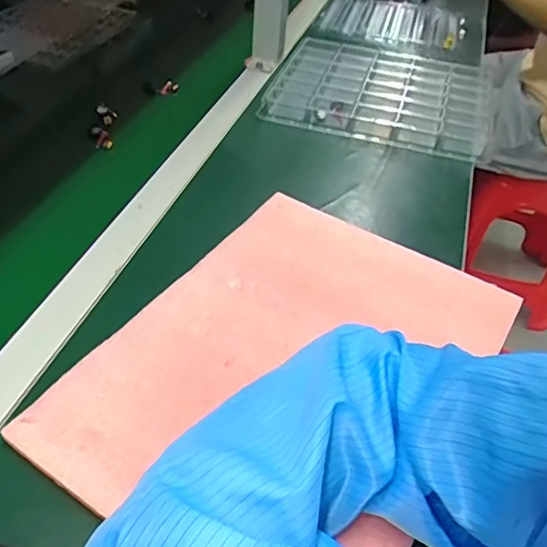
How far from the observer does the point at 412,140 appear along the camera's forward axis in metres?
0.69

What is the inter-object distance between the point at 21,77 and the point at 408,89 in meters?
0.53

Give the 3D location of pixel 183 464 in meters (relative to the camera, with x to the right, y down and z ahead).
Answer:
(-0.046, 0.097, 0.292)

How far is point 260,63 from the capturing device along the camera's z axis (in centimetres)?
83.5

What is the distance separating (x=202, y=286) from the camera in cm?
49.0

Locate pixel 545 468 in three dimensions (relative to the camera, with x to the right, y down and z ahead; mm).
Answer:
(120, 86, 255)

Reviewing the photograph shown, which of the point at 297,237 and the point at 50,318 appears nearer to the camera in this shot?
the point at 50,318

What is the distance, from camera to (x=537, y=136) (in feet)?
3.54

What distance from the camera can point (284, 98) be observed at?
28.58 inches

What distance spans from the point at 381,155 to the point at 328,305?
0.25 meters

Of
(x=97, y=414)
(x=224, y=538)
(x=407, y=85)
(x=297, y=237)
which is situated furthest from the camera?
(x=407, y=85)

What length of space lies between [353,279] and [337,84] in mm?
358

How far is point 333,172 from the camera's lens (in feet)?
2.24

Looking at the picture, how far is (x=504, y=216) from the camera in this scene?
140.6 centimetres

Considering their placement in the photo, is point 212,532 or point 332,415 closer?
point 212,532

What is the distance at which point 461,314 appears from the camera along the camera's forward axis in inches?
19.37

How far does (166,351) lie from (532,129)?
2.950 ft

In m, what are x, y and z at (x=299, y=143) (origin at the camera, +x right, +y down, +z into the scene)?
(0.031, -0.158, 0.698)

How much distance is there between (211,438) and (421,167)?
0.49 meters

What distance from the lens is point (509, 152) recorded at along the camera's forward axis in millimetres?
1100

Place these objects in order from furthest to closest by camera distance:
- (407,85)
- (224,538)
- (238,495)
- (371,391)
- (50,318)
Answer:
(407,85), (50,318), (371,391), (238,495), (224,538)

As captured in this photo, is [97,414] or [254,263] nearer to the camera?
[97,414]

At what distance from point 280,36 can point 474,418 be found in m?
0.65
